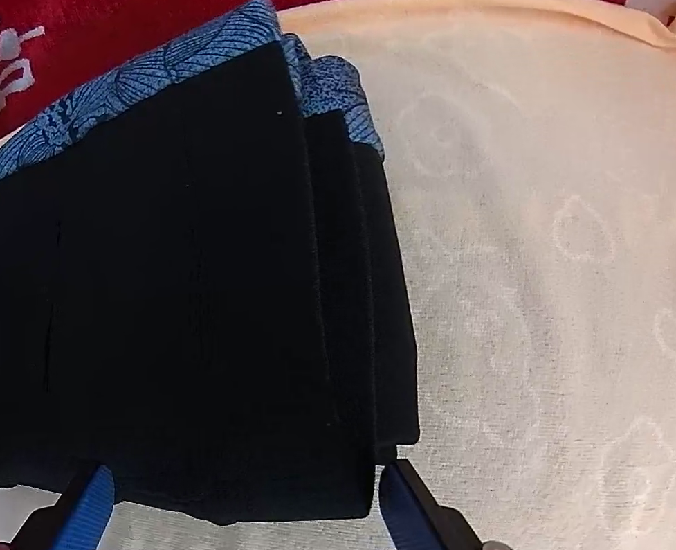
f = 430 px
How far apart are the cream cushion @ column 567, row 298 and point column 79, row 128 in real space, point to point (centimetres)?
roughly 21.7 cm

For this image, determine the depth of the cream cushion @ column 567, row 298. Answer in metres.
roughly 0.152 m

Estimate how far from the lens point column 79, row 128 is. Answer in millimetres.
roughly 159 mm

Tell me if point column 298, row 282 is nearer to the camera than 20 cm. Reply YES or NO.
YES

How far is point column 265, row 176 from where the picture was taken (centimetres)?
roughly 12.8 cm

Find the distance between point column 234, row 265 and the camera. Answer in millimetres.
roughly 123 mm

